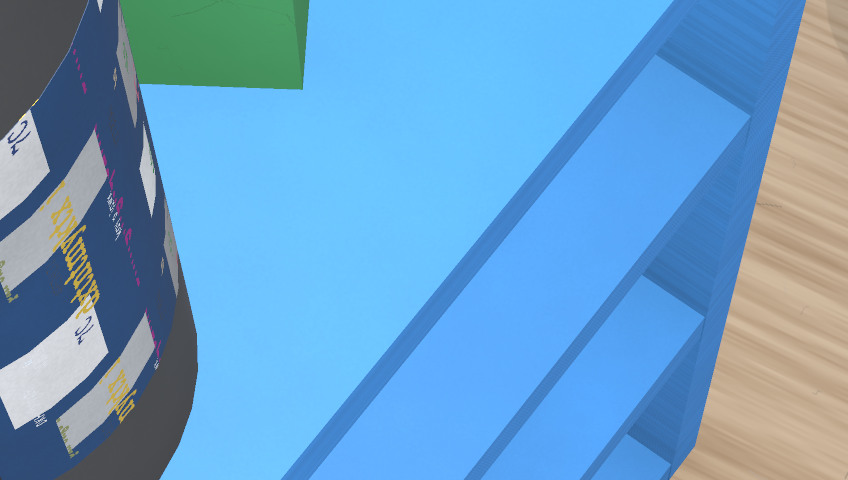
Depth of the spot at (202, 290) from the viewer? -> 50.3 centimeters
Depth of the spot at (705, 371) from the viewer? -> 85.1 centimeters
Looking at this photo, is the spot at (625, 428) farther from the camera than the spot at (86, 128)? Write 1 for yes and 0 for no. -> 1
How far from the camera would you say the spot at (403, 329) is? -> 49.9 centimeters
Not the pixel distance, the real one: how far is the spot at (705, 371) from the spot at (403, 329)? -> 36.5 centimeters
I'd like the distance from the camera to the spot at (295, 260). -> 50.6 centimeters
